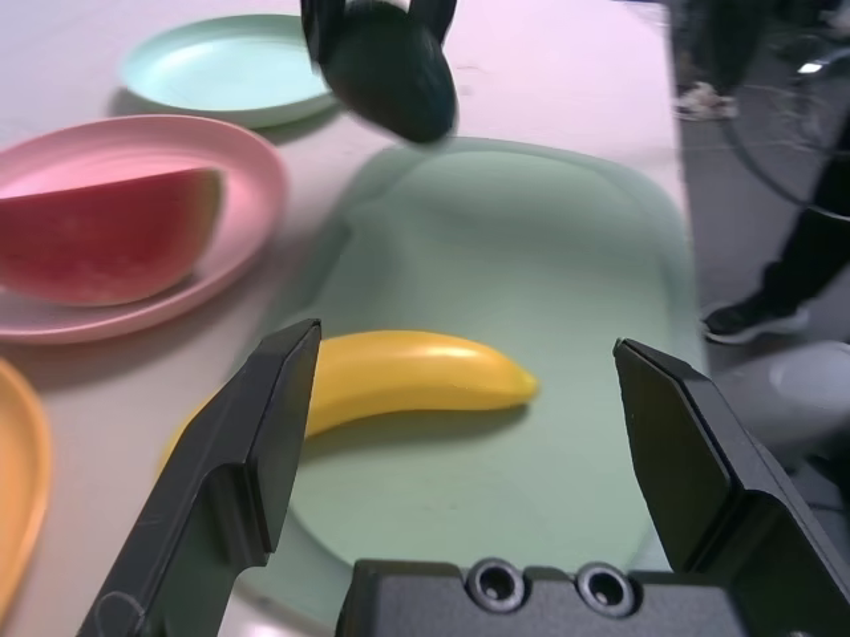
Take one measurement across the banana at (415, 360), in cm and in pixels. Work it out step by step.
Actual size ≈ 3.4 cm
Endpoints: (411, 330), (423, 410)
Size in the image = √((423 - 411)² + (410 - 330)²) = 81 px
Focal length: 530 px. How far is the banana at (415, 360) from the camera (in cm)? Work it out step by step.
Depth = focal length · actual size / size in the image = 530 · 3.4 / 81 = 22.2 cm
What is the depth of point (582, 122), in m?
0.417
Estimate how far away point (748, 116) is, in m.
2.149
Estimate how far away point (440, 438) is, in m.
0.225
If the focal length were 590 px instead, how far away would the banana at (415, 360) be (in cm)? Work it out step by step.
Depth = focal length · actual size / size in the image = 590 · 3.4 / 81 = 24.8 cm
